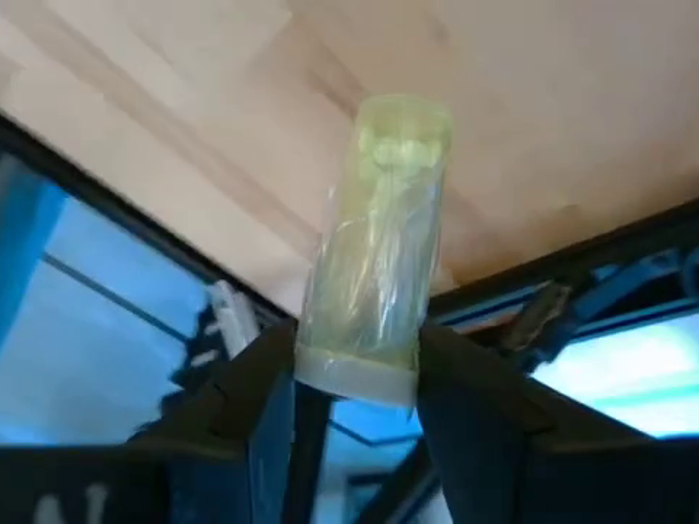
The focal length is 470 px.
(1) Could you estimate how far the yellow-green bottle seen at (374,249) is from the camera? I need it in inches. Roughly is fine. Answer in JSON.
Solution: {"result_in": 4}
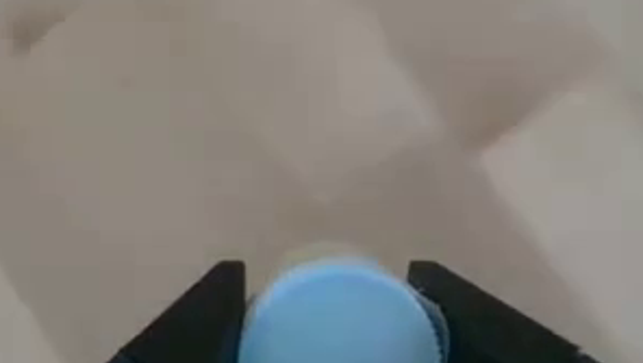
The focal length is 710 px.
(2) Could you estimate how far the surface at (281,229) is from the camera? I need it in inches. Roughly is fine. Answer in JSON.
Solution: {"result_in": 9}
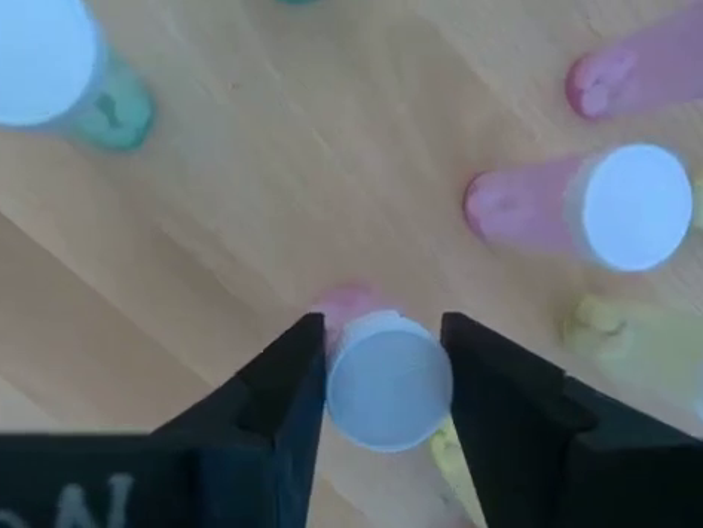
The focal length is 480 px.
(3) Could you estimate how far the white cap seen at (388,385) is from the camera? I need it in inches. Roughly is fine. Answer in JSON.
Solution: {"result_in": 4}
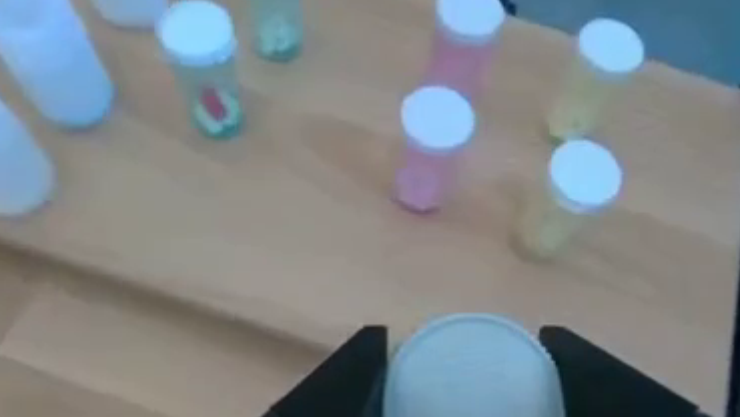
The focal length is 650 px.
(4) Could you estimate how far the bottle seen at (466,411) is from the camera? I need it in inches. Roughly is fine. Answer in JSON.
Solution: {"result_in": 4}
